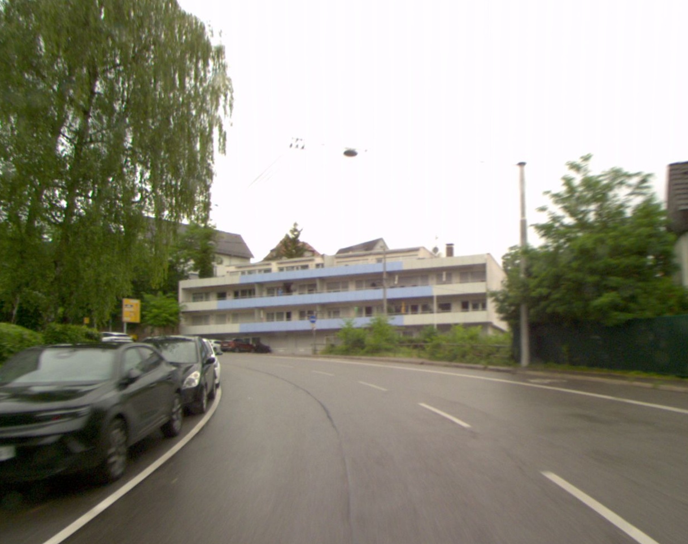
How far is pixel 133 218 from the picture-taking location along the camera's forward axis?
18213 mm

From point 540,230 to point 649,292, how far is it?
3.98 metres

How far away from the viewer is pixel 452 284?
49080 millimetres

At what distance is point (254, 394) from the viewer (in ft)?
47.3

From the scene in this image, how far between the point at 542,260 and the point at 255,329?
44356 mm

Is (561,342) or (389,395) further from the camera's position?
(561,342)

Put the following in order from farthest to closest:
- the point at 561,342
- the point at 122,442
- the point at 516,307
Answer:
the point at 516,307
the point at 561,342
the point at 122,442

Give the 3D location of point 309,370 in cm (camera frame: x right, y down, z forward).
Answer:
(-148, 454, 2320)

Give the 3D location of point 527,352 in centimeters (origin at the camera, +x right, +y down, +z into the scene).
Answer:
(741, 325, 1970)

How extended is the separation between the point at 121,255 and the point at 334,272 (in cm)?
3486

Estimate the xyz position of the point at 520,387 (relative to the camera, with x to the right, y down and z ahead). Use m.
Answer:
(5.16, 3.36, 14.14)

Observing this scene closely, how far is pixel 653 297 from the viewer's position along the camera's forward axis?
1538 centimetres

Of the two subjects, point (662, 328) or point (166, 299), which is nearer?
point (662, 328)

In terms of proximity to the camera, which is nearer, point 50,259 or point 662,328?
point 662,328

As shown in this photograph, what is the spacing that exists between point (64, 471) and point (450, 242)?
56.2 meters

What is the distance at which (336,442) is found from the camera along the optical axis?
7854mm

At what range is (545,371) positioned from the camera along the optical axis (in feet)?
58.2

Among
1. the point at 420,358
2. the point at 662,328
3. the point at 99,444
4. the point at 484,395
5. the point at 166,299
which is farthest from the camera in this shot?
the point at 166,299

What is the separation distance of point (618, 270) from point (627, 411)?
8990 mm

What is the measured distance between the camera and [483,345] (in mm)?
23850

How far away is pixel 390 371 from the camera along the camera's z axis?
21.4m

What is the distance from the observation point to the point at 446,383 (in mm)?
15745

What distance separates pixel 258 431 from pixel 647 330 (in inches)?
474
